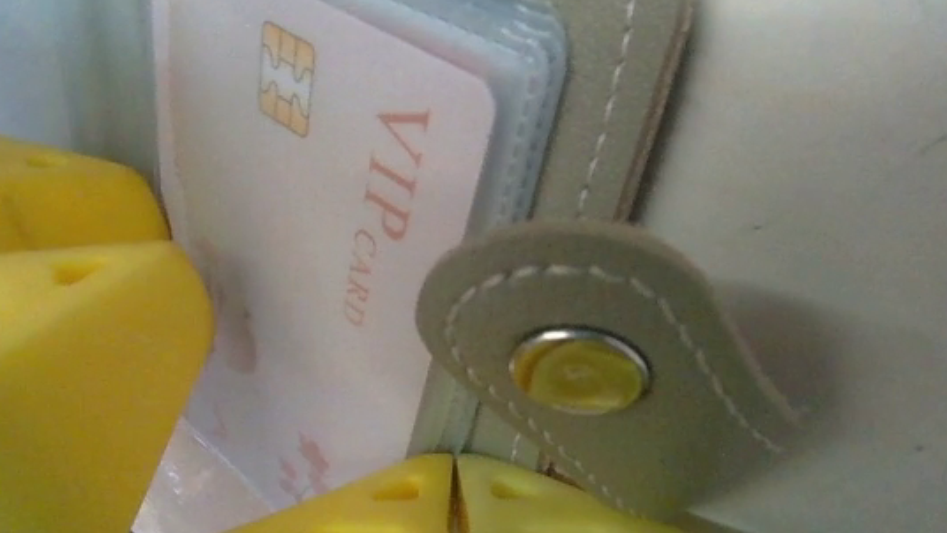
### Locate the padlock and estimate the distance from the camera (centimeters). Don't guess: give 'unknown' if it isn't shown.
unknown

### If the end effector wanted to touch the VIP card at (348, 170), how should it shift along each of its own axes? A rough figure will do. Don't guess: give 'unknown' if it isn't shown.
That's 1 centimeter left, 4 centimeters up and 1 centimeter forward.

